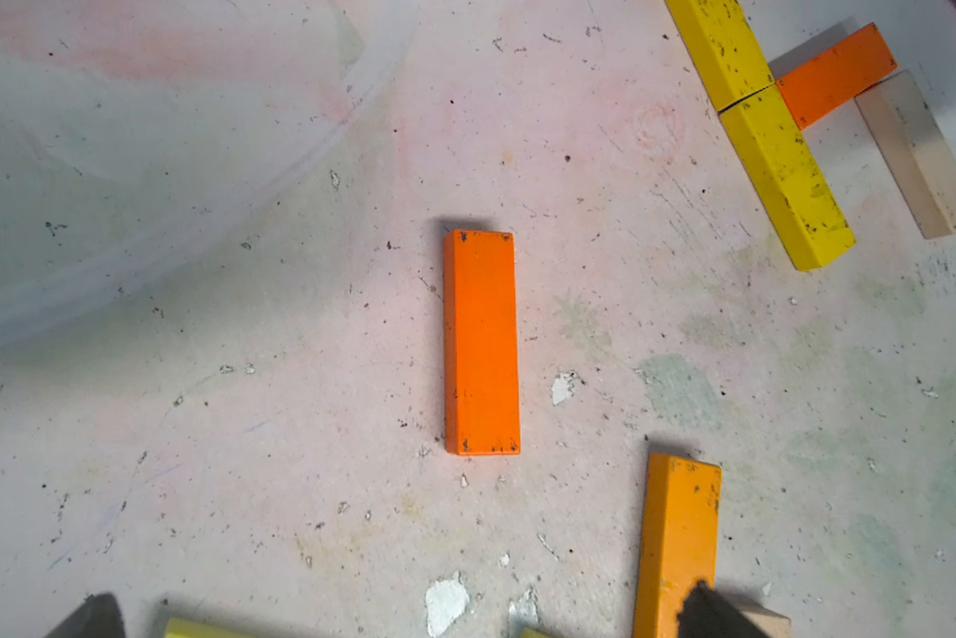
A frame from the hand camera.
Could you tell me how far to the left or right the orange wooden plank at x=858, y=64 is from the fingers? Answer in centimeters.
25.1 to the right
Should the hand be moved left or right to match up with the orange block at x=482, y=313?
right
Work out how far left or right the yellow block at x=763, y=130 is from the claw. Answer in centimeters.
18.4 to the right
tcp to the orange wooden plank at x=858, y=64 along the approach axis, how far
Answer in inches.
10.4
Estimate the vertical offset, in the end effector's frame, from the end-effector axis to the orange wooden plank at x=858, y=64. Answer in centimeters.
4.4 up
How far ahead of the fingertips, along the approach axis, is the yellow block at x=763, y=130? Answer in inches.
8.9
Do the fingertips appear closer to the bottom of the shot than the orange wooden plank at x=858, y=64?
yes
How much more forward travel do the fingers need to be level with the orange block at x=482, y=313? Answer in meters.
0.143
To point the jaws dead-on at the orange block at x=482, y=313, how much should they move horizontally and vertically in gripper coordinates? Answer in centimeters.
3.3 to the right, 3.4 down
